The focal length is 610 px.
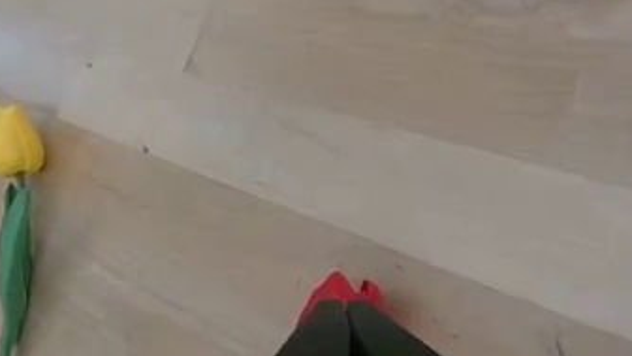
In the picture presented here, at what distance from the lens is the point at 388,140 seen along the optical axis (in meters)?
0.25

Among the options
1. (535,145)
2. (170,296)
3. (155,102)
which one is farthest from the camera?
(155,102)

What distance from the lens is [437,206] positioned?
0.770 feet

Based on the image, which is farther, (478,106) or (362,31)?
(362,31)

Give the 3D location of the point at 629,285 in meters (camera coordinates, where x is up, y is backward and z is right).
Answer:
(-0.034, -0.195, 0.100)

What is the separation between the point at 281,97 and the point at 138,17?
127 millimetres

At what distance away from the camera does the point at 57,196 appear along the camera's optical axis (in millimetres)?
362

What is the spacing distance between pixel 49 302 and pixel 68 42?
0.553 ft

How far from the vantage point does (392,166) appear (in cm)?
24.9

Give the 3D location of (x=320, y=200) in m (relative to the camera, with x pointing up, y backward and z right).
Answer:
(-0.010, -0.263, 0.002)

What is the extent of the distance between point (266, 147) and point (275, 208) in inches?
1.19

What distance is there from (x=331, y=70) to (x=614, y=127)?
119 mm

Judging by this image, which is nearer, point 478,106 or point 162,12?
point 478,106

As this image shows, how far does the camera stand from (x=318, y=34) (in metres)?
0.28

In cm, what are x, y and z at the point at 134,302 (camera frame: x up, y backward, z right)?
(-6.5, -30.8, -9.5)

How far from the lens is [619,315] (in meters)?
0.19

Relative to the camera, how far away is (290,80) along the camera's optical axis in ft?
0.94

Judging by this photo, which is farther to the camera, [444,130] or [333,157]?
[333,157]

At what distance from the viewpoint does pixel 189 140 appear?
0.31 meters

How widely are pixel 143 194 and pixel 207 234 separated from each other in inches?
2.10

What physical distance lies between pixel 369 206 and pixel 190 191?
0.331 ft

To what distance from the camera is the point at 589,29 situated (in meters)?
0.22

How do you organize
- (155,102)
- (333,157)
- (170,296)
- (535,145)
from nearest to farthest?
(535,145), (333,157), (170,296), (155,102)
